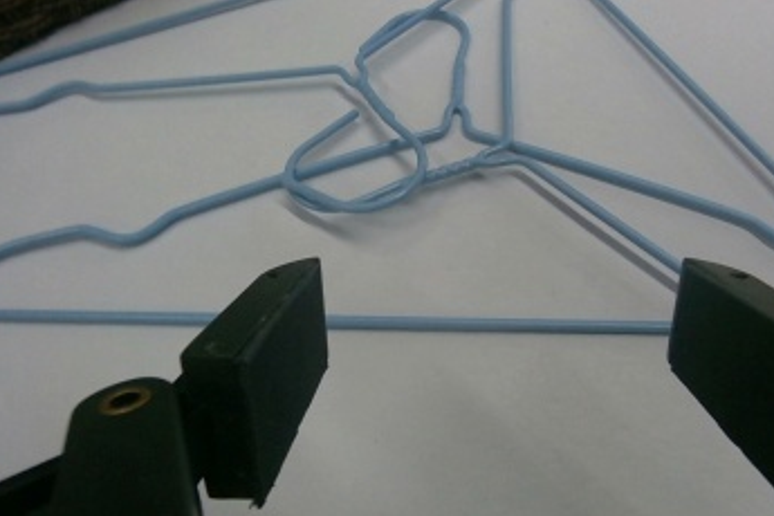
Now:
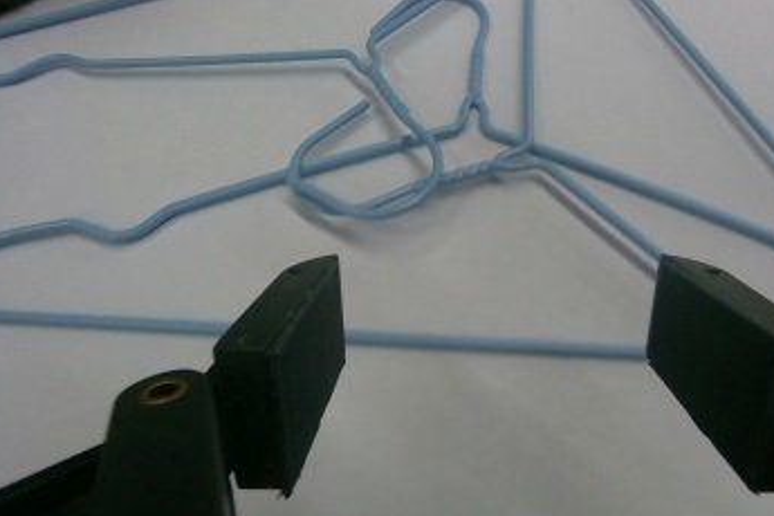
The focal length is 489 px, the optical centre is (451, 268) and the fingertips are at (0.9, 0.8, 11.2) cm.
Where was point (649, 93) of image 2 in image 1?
[621, 94]
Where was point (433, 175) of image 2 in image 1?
[417, 172]
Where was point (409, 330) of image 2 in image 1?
[398, 315]
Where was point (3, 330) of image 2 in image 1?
[16, 328]
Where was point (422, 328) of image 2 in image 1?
[410, 312]
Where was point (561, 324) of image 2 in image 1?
[544, 304]
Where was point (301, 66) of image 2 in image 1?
[295, 82]
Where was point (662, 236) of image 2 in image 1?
[640, 222]
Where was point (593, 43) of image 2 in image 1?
[567, 52]
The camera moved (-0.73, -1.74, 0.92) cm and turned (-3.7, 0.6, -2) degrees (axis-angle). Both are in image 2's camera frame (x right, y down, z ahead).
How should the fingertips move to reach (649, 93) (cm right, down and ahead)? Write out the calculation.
Same point in image 1: (621, 94)
Lens distortion: small
Corrected for the turn = (621, 94) rotated by (3.7, -0.6, 2) degrees = (626, 64)
Disparity in y = 64 - 93 = -29 px
Pixels from centre = 64 - 268 = -204 px
Depth = (focal length · move down - pixels from centre · move ahead) / disparity = (489 · (-1.74) - (-204) · 0.92) / (-29) = (-850.86 - (-187.68)) / (-29) = -663.18 / (-29) = 22.9 cm
Right of the camera ≈ 9.4 cm
Down from the camera ≈ -8.3 cm
Offset = (right, down, depth) - fingertips = (9.4, -8.3, 22.9) - (0.9, 0.8, 11.2) = (8.5, -9.1, 11.7) cm
Would closing now pinch that exact spot? no
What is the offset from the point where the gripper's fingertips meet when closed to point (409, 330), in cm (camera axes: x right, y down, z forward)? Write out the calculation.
Same point in image 1: (398, 315)
Lens distortion: small
Corrected for the turn = (398, 315) rotated by (3.7, -0.6, 2) degrees = (392, 281)
Disparity in y = 281 - 330 = -49 px
Pixels from centre = 281 - 268 = 13 px
Depth = (focal length · move down - pixels from centre · move ahead) / disparity = (489 · (-1.74) - 13 · 0.92) / (-49) = (-850.86 - 11.96) / (-49) = -862.82 / (-49) = 17.6 cm
Right of the camera = (x - centre x) · depth / focal length = (409 - 451) · 17.6 / 489 = -1.5 cm
Down from the camera = (y - centre y) · depth / focal length = (330 - 268) · 17.6 / 489 = 2.2 cm
Offset = (right, down, depth) - fingertips = (-1.5, 2.2, 17.6) - (0.9, 0.8, 11.2) = (-2.4, 1.4, 6.4) cm
Would closing now pinch that exact spot? no
